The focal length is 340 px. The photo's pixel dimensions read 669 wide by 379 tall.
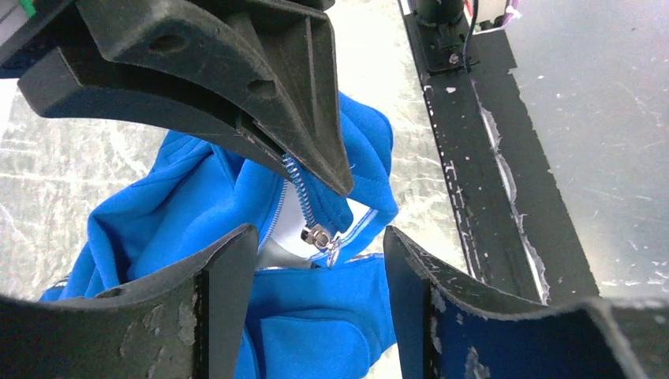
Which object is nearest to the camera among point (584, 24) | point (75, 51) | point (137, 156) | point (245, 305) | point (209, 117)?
point (75, 51)

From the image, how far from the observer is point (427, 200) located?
0.41 m

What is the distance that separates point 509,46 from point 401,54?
144mm

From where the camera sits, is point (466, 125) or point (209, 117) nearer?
point (209, 117)

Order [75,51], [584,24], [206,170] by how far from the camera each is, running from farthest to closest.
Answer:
[584,24] → [206,170] → [75,51]

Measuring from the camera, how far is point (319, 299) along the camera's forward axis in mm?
371

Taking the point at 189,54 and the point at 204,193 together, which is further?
the point at 204,193

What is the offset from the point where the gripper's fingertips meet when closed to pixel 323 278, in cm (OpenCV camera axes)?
(-0.5, 7.9, 23.1)

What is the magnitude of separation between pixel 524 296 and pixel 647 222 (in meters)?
0.15

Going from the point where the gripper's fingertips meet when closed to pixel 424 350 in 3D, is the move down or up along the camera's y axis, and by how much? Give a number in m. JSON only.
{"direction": "down", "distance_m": 0.022}

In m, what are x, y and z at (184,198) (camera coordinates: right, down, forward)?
(-0.178, 0.008, 0.405)

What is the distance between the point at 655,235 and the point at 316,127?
406 millimetres

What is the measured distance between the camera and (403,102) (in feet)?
1.51

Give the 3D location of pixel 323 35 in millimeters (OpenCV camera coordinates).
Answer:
(-4, -66, 144)

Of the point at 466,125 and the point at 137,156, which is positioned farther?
the point at 137,156

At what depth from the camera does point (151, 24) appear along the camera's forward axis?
6.7 centimetres

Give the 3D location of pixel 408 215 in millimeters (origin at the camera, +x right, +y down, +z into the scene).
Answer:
(89, 29, 408)

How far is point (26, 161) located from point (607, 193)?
2.737ft

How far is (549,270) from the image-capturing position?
0.35 metres

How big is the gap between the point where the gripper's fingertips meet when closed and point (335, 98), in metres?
0.06

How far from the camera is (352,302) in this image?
14.33 inches

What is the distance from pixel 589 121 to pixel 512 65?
117mm

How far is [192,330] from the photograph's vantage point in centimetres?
8.2

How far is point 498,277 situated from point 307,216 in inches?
11.72

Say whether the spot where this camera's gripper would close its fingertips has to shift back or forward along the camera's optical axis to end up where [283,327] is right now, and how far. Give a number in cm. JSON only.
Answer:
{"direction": "forward", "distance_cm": 18.8}

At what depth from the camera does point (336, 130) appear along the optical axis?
159mm

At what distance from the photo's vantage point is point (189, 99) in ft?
0.34
